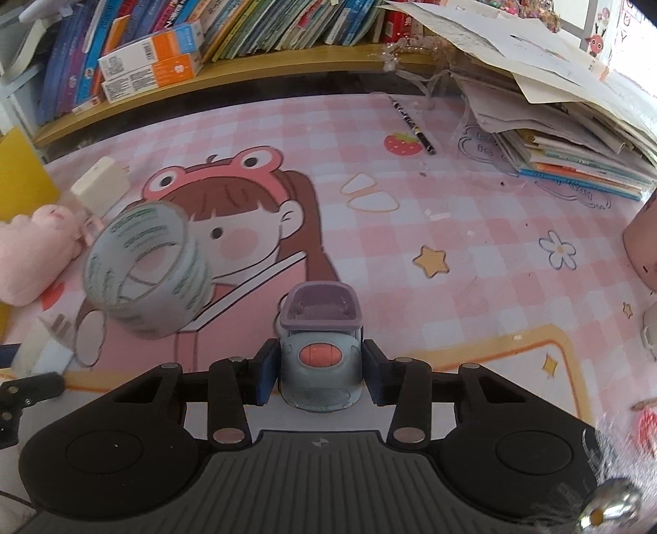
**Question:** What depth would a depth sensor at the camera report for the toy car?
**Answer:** approx. 11.9 centimeters

